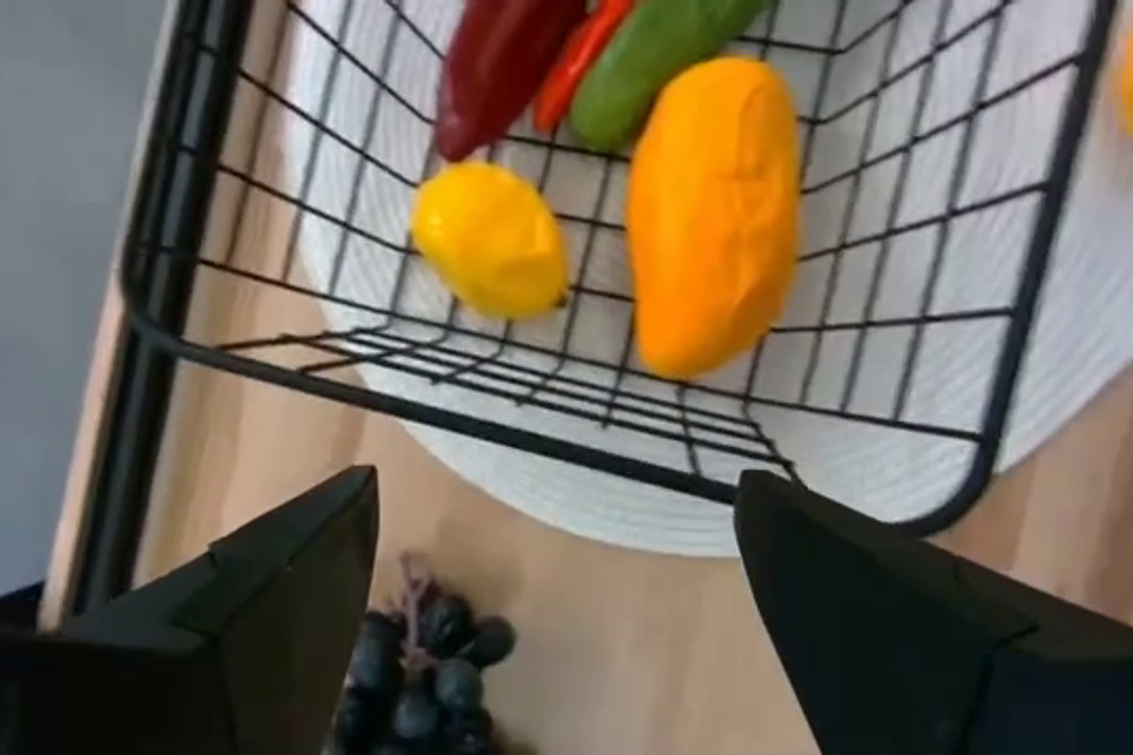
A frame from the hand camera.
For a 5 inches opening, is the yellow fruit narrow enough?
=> Yes.
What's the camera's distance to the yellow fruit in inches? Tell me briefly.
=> About 9.8 inches.
